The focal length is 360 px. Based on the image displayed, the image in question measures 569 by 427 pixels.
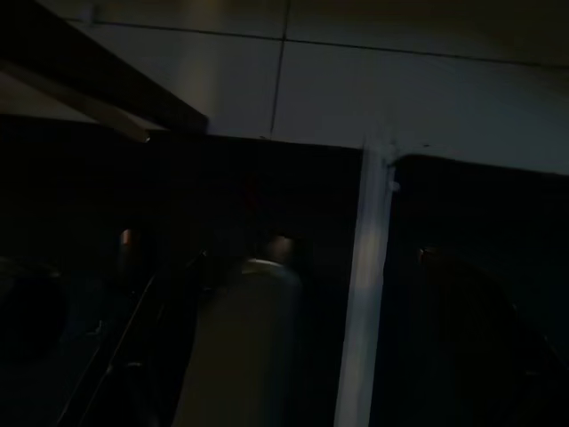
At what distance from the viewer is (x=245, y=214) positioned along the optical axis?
67.4 centimetres

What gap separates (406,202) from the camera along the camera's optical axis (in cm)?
64.2

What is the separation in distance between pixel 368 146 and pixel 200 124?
1.002 feet

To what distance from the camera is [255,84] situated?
0.675m

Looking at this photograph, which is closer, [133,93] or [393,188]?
[133,93]

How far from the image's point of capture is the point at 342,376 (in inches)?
26.18

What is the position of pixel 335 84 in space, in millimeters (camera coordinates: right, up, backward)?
(91, 228, -658)

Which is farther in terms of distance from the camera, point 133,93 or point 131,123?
point 131,123

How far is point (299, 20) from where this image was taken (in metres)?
0.670

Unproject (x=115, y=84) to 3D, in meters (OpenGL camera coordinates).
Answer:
(-0.182, 0.132, -0.381)

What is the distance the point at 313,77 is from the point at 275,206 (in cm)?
24.8

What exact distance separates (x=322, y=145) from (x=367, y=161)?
0.285ft

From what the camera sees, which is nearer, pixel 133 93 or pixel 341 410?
pixel 133 93

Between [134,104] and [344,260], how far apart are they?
428 millimetres

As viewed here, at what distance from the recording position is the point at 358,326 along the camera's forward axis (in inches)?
25.87

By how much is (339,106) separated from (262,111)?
0.142 metres

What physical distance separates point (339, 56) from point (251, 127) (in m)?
0.208

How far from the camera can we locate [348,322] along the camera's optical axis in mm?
660

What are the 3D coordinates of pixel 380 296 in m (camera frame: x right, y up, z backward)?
(0.173, -0.160, -0.652)

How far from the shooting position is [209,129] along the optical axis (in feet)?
2.233

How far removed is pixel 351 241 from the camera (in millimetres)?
654
